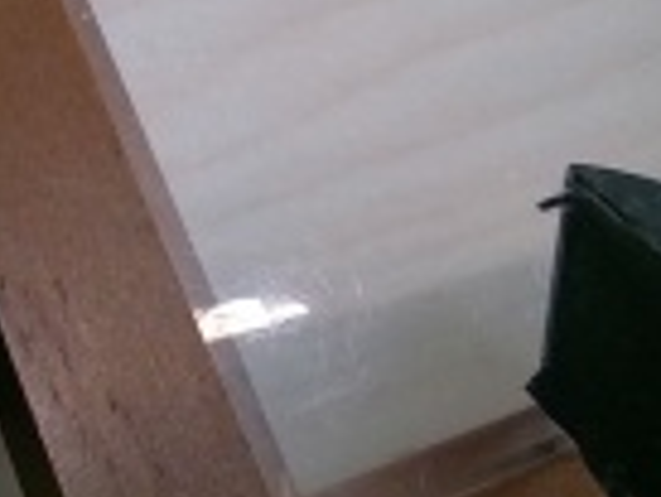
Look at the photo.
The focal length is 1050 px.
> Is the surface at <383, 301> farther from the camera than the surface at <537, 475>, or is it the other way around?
surface at <383, 301>
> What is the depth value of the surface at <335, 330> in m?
0.151
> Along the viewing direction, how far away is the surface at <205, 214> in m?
0.143
